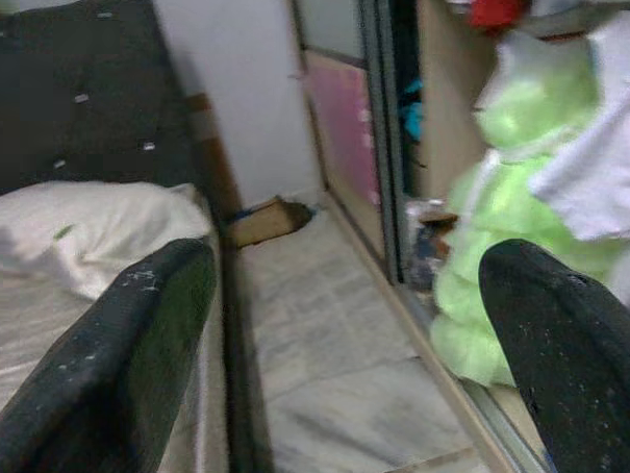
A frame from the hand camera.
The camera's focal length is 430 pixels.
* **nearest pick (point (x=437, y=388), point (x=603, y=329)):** point (x=603, y=329)
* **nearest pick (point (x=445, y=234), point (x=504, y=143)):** point (x=504, y=143)
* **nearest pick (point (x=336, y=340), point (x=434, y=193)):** point (x=434, y=193)
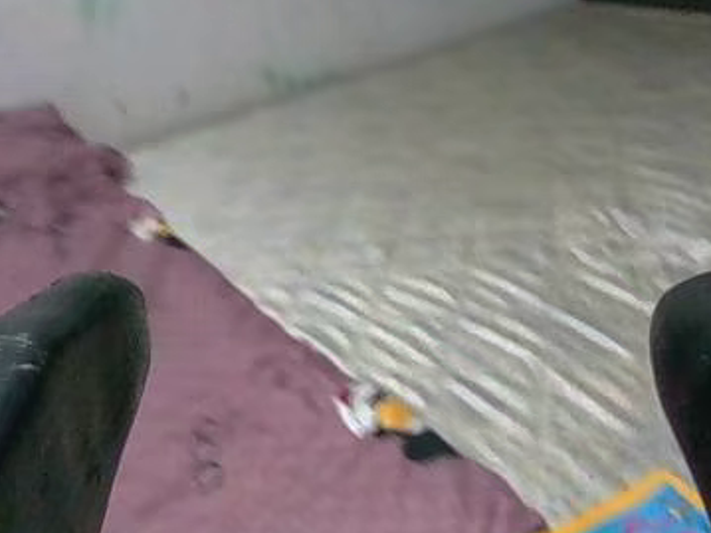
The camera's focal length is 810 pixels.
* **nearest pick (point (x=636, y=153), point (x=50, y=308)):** point (x=50, y=308)
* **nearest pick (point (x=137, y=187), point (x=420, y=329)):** point (x=420, y=329)
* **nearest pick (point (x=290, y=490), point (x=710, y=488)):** point (x=710, y=488)
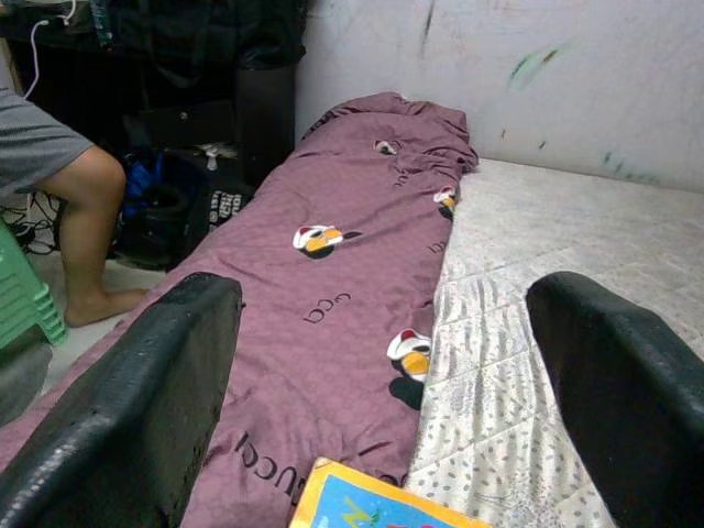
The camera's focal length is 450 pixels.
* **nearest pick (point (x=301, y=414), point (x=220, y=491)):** point (x=220, y=491)
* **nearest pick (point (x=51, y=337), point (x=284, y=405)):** point (x=284, y=405)
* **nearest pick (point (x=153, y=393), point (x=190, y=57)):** point (x=153, y=393)
